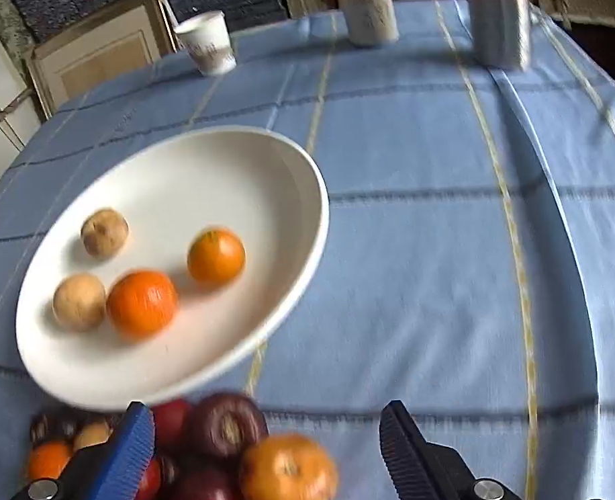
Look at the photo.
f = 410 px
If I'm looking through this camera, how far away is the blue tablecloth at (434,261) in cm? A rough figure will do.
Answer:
26 centimetres
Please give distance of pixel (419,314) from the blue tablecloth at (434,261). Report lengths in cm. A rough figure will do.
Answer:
4 centimetres
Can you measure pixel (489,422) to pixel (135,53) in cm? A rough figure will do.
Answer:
151 centimetres
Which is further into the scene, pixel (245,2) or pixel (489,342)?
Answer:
Pixel (245,2)
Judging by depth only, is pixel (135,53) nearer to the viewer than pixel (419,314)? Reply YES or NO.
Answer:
NO
